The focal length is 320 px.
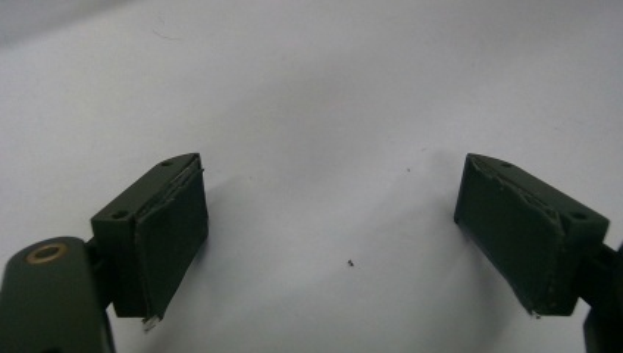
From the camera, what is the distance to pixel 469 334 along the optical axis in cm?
9.1

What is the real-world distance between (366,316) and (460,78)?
0.100 meters

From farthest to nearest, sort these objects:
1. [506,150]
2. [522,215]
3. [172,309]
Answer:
[506,150] → [172,309] → [522,215]

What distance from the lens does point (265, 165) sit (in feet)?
0.369

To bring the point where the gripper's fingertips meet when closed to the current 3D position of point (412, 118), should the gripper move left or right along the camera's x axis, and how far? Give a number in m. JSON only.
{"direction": "right", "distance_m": 0.029}

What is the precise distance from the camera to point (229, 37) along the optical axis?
0.453 ft

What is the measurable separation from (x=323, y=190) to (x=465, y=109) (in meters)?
0.065

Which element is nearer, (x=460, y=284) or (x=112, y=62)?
(x=460, y=284)

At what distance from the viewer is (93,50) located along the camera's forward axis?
0.134 metres

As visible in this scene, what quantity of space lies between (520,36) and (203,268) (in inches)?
6.37

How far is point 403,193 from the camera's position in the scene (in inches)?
4.28

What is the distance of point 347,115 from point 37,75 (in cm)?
12.6

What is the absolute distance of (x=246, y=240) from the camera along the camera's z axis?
0.332 feet

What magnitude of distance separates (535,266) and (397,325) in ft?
0.135

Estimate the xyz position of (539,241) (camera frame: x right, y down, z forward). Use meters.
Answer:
(0.047, 0.013, 0.065)

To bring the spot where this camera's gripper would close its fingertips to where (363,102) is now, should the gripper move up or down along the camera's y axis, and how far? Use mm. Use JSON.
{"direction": "up", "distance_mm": 31}

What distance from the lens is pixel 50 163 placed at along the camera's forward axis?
0.111 meters

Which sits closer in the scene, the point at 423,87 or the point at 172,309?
the point at 172,309

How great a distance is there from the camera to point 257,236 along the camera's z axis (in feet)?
0.334

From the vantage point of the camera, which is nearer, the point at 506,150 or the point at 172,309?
the point at 172,309

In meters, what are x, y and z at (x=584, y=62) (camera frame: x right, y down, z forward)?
(0.116, -0.049, 0.135)

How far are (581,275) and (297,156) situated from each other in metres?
0.082

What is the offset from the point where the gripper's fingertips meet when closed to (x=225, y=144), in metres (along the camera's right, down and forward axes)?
(-0.041, -0.013, 0.004)

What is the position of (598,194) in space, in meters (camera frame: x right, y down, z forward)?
(0.099, 0.006, 0.110)

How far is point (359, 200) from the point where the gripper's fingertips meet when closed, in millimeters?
10

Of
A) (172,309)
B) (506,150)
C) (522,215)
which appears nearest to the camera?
(522,215)

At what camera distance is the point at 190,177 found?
0.272ft
